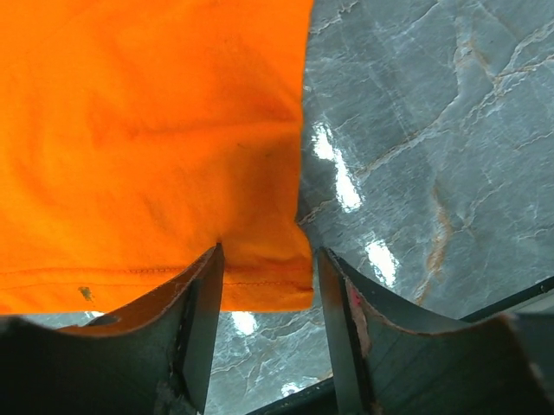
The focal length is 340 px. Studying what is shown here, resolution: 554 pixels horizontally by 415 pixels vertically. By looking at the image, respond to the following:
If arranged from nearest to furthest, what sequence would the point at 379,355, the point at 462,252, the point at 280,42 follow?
the point at 379,355 → the point at 280,42 → the point at 462,252

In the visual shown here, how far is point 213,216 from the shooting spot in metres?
0.145

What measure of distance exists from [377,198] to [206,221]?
0.075m

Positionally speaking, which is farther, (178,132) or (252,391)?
(252,391)

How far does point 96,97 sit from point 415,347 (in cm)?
14.4

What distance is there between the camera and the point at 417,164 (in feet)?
0.477

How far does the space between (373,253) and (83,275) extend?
0.132 meters

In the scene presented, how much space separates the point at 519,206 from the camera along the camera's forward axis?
149 mm

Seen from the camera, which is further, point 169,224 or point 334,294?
point 169,224

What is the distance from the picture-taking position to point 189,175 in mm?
141

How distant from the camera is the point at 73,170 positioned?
142 millimetres

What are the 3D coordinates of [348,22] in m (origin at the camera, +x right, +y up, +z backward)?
(0.029, 0.074, -0.134)

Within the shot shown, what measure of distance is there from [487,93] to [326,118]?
67 mm

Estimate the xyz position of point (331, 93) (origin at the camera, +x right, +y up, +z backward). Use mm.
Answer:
(23, 47, -140)

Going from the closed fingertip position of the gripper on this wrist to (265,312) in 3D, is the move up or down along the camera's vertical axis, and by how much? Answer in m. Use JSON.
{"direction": "down", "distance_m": 0.029}

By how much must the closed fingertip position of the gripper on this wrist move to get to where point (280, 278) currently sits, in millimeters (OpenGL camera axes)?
(4, -11, -5)

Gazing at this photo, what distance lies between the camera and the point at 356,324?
8.3cm

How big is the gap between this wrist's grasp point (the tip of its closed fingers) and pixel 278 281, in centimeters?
1.4

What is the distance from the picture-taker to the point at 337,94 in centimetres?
14.0

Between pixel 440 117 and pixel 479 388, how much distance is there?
0.126 meters

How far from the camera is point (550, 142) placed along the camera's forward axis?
14.3cm

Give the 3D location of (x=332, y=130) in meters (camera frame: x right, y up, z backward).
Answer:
(0.024, 0.033, -0.143)

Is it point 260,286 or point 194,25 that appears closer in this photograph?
point 194,25

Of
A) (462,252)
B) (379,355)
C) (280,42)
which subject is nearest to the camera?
(379,355)

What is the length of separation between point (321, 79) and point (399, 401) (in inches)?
4.62

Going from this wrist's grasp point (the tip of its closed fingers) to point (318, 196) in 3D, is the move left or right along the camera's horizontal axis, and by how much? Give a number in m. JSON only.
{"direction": "right", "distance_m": 0.021}

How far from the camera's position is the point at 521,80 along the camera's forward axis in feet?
0.452
